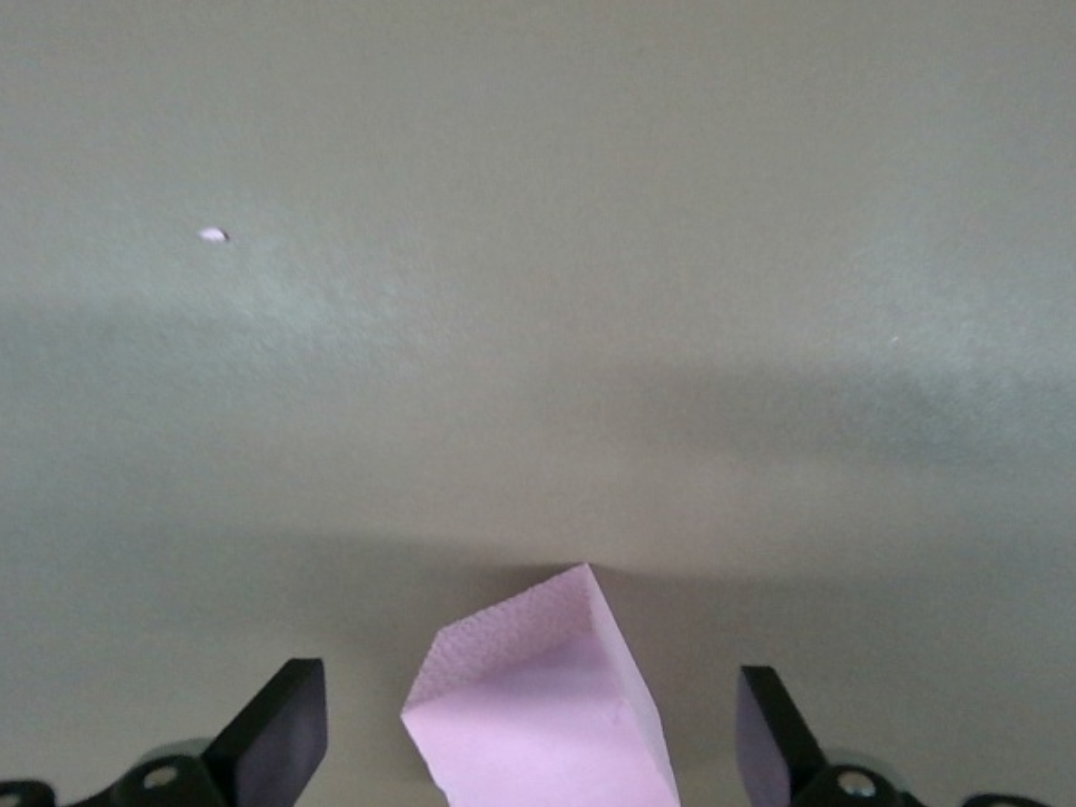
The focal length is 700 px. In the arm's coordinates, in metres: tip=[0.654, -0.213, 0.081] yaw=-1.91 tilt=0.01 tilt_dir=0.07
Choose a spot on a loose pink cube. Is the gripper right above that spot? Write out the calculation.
Loose pink cube: at (544, 719)
Spot straight below the gripper: (538, 656)
Error right in the image ~ 0.001 m
Error up in the image ~ -0.019 m
Image right, in the arm's axes = (cos(yaw), sin(yaw)) = (cos(-1.91), sin(-1.91)) = (-0.333, -0.943)
Image up, in the arm's axes = (-sin(yaw), cos(yaw)) = (0.943, -0.333)
Move = error right * image right + error up * image up = 0.001 * (-0.333, -0.943) + (-0.019) * (0.943, -0.333) = (-0.018, 0.005) m
New position = tip + move = (0.654, -0.213) + (-0.018, 0.005) = (0.636, -0.208) m
Length of the move = sqrt((-0.018)**2 + 0.005**2) = 0.019 m
Lined up (within 0.02 m)? 0.019 < 0.02, so yes
